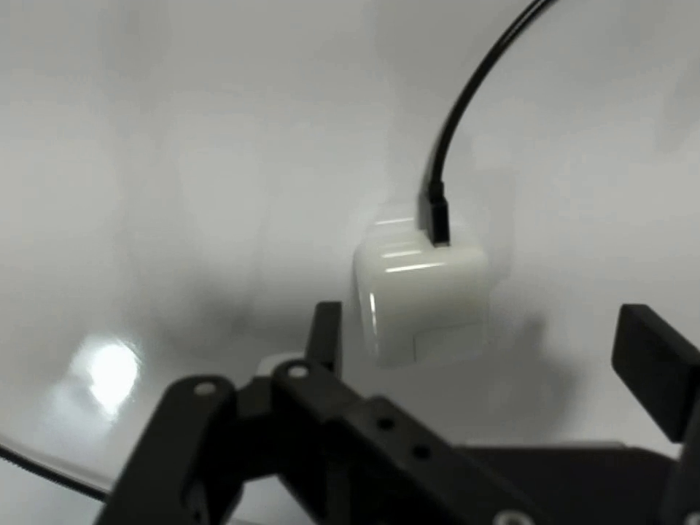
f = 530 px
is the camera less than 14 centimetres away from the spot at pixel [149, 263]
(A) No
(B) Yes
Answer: (A)
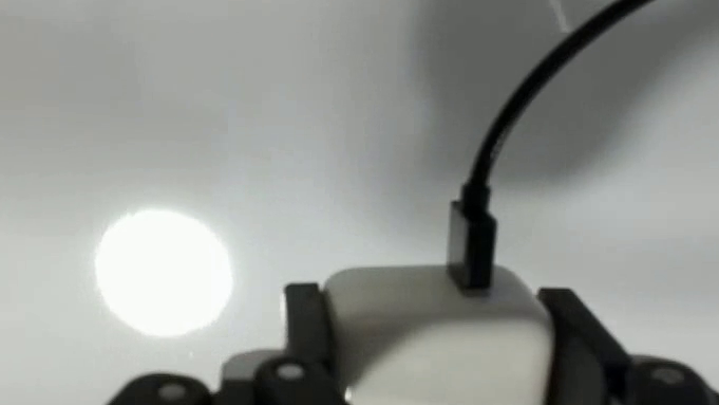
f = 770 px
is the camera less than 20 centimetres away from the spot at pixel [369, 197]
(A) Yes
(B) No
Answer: (B)
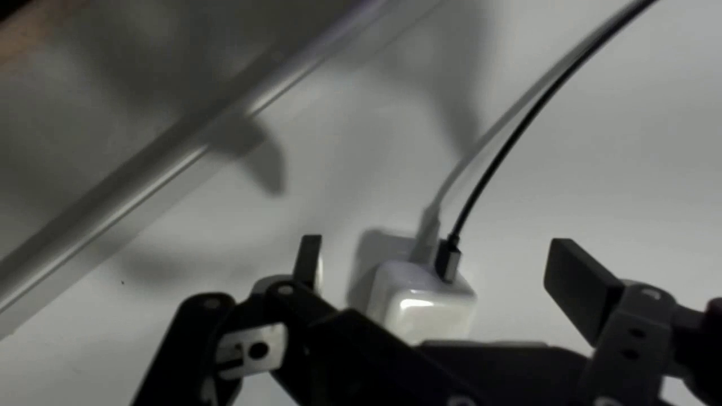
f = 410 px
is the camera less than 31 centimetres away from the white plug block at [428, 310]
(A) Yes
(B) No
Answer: (A)
